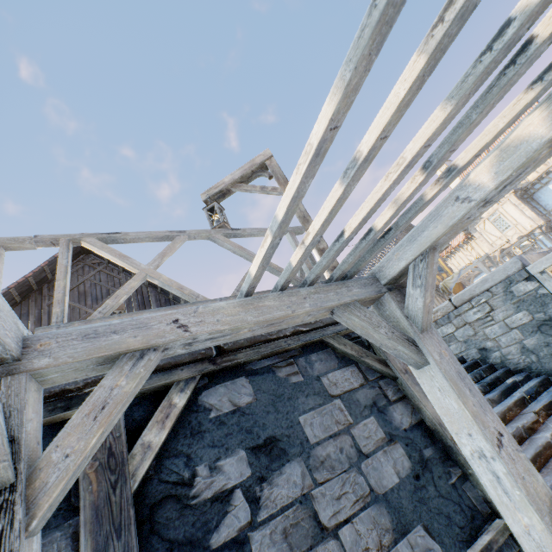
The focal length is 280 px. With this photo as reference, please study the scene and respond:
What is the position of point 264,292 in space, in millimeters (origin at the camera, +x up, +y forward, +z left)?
(-184, 3018, 127)

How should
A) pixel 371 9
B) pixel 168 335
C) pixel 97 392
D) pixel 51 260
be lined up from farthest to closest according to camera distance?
pixel 51 260, pixel 168 335, pixel 97 392, pixel 371 9

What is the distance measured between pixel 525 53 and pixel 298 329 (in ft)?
7.77

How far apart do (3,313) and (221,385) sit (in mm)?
1617

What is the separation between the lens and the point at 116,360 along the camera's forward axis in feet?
4.97

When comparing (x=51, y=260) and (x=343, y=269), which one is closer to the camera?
(x=343, y=269)

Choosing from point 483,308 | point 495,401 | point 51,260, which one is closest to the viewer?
point 495,401

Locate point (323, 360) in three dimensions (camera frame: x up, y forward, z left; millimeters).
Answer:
(-886, 2877, -499)

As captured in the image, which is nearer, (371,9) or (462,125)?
(371,9)

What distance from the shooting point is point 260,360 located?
8.78 feet

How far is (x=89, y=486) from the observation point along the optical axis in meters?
1.63

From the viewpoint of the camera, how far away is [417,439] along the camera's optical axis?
8.31ft

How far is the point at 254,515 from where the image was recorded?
1.83m

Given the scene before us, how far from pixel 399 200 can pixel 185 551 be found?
2.46 m

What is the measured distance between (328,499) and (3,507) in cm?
187

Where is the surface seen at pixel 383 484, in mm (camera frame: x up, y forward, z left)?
(-1648, 2184, -850)

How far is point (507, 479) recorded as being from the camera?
1.84 m

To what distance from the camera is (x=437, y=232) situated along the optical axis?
2047 millimetres

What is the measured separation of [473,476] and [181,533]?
236 cm

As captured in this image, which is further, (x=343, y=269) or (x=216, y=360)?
(x=216, y=360)

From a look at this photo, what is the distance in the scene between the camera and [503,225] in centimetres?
2234

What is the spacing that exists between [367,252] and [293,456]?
1.70 meters

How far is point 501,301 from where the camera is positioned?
19.7 ft
